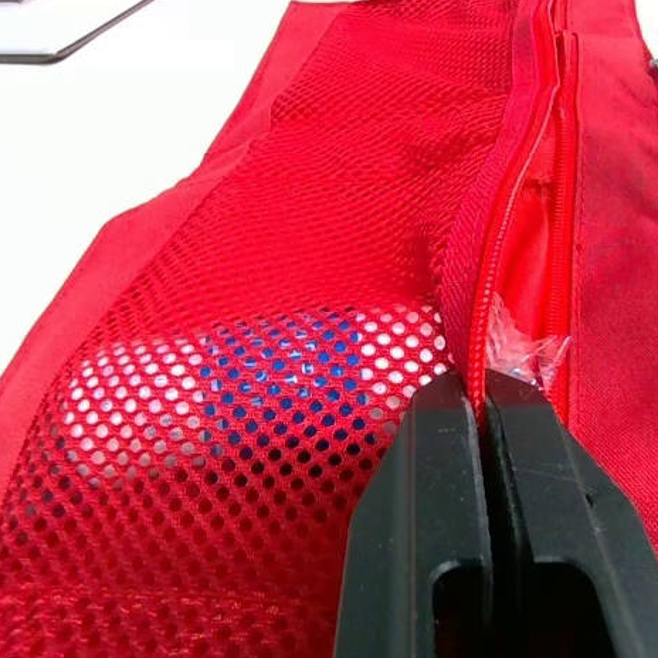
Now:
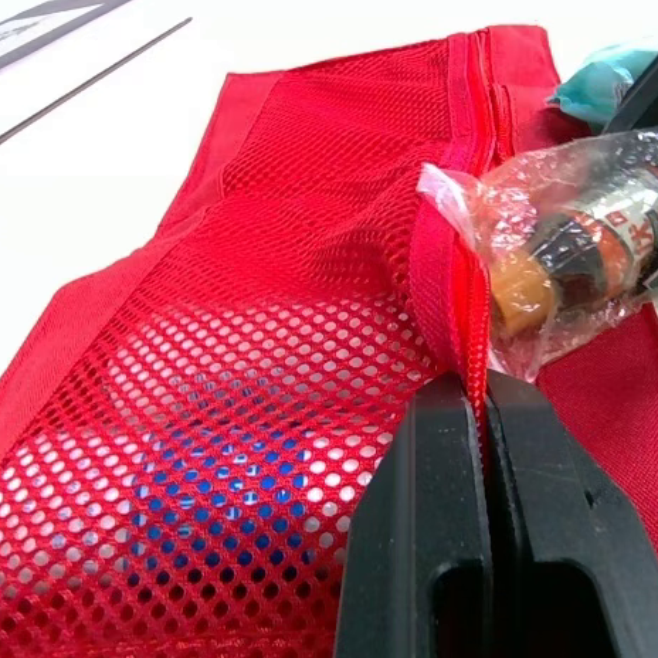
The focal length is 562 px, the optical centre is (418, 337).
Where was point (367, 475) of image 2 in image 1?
hidden
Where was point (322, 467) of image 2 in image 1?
hidden
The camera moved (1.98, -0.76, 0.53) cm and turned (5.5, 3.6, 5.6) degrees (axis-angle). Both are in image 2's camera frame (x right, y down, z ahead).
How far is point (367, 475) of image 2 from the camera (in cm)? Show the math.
Same point in image 1: hidden, so can't triangulate
Depth by eye ≈ 9.7 cm
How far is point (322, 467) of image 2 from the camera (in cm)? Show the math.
Same point in image 1: hidden, so can't triangulate
Depth by eye ≈ 10.0 cm
